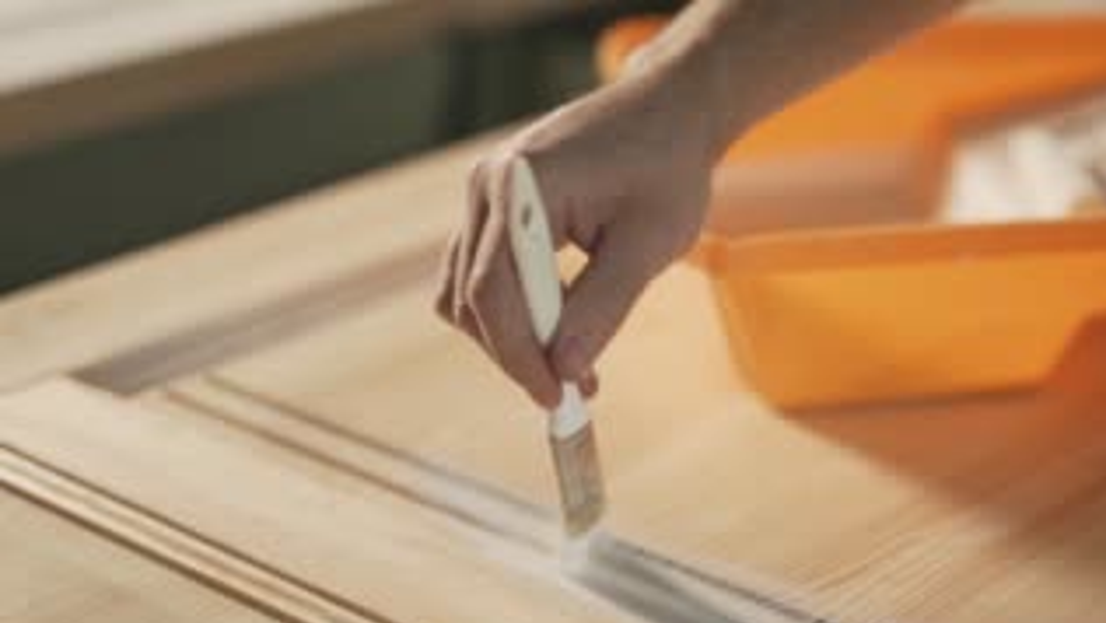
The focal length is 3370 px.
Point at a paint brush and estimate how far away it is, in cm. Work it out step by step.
Location: (544, 320)
Endpoints: (516, 159), (586, 533)
Size in pixels = √((586 - 516)² + (533 - 159)²) = 380 px
Physical size ≈ 18.0 cm
Depth = focal length × physical size / size in pixels = 3370 × 18.0 / 380 = 159.6 cm
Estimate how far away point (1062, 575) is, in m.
1.61
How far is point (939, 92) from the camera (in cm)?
209.7
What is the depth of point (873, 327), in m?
1.75
